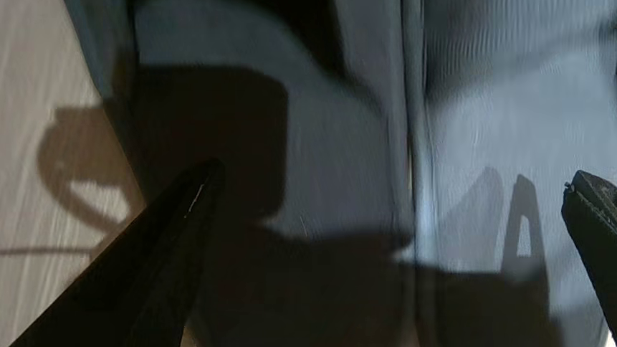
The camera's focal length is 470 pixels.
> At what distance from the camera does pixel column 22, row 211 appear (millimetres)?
145 mm
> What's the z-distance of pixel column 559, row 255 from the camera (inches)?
6.3 in
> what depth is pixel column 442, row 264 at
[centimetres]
15.7 cm
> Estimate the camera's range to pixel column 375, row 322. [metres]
0.159 m
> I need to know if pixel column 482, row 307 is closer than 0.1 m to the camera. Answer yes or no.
No
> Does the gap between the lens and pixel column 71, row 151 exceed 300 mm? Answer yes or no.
No
